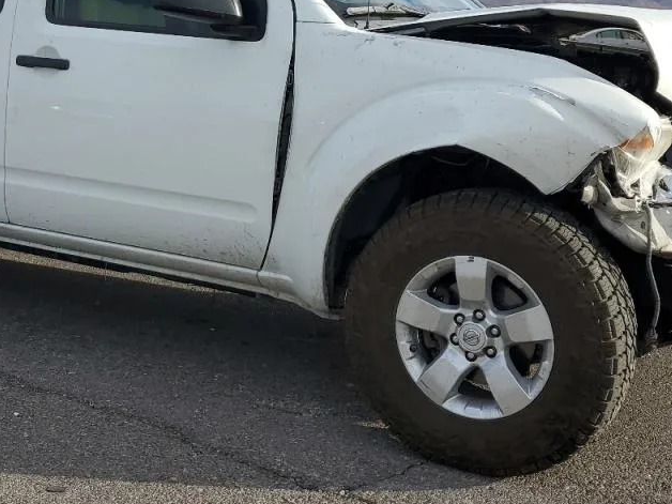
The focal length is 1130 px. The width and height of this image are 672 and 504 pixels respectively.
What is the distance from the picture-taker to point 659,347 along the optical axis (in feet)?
12.4

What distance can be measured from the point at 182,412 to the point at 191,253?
58cm

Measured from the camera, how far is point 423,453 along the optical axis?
375 cm

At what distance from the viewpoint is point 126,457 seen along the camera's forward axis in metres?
3.66

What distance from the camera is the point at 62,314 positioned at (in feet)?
17.3

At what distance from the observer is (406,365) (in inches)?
146

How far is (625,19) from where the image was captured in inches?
143

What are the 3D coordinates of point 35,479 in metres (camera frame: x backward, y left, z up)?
(-3.46, 0.92, -0.70)

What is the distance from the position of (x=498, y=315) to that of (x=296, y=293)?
799mm

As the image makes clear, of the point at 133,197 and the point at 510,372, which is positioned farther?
the point at 133,197

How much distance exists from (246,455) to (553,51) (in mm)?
1735

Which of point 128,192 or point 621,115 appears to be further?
point 128,192

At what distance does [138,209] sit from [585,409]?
70.0 inches

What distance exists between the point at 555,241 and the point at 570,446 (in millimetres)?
635

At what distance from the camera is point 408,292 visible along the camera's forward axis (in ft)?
12.0

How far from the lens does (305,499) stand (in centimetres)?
344

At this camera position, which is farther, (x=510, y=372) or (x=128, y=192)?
(x=128, y=192)

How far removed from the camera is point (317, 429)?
4.02m

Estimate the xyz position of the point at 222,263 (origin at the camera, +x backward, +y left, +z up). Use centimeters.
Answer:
(-416, 42, -4)

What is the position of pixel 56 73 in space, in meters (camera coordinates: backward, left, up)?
(-4.34, 1.10, 0.70)

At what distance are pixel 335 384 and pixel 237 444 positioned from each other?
0.77 m
